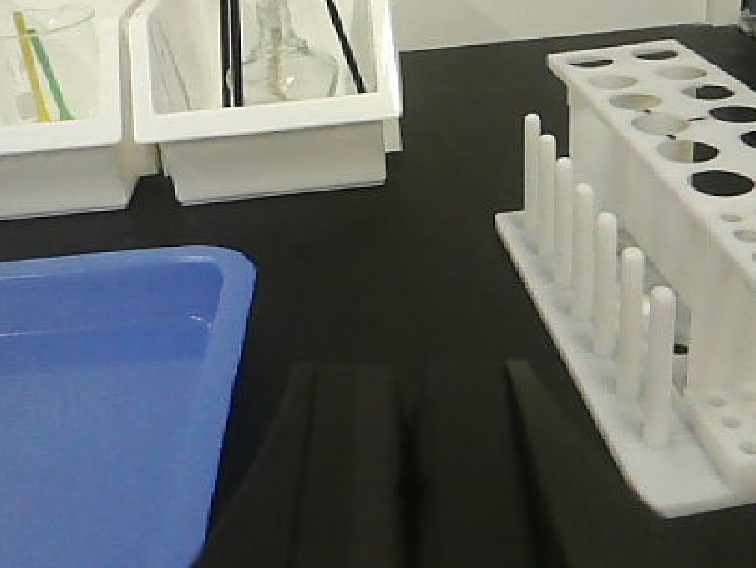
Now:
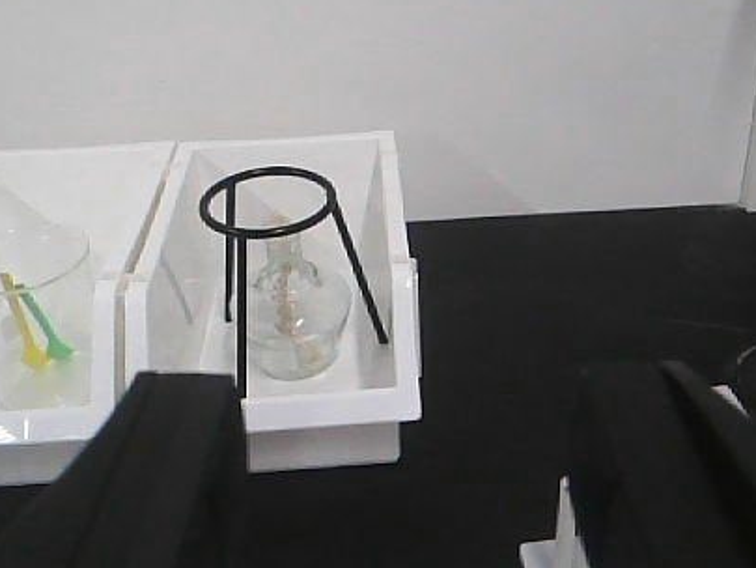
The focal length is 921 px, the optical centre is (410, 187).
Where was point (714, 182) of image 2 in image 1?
[680, 2]
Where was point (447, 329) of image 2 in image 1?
[430, 110]
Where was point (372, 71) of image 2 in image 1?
out of view
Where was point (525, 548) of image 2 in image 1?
[499, 216]
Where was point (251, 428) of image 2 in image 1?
[242, 130]
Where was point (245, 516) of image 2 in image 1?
[244, 222]
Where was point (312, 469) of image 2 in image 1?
[305, 193]
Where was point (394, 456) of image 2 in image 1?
[381, 178]
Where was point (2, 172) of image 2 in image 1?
out of view
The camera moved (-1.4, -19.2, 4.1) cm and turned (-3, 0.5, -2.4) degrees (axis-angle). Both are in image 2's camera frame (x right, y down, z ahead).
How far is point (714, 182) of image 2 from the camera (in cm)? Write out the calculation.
Same point in image 1: (680, 2)
Lens distortion: small
Without the rotation = (680, 2) rotated by (3, -0.5, 2.4) degrees = (683, -37)
Parallax in y = -37 - 182 = -219 px
Pixels from centre = -37 - 187 = -224 px
Depth = (focal length * move down - pixels from centre * move ahead) / parallax = (921 * (-19.2) - (-224) * 4.1) / (-219) = (-17683.2 - (-918.4)) / (-219) = -16764.8 / (-219) = 76.6 cm
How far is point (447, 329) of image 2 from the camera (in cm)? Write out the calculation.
Same point in image 1: (430, 110)
Lens distortion: small
Without the rotation = (430, 110) rotated by (3, -0.5, 2.4) degrees = (426, 62)
Parallax in y = 62 - 329 = -267 px
Pixels from centre = 62 - 187 = -125 px
Depth = (focal length * move down - pixels from centre * move ahead) / parallax = (921 * (-19.2) - (-125) * 4.1) / (-267) = (-17683.2 - (-512.5)) / (-267) = -17170.7 / (-267) = 64.3 cm
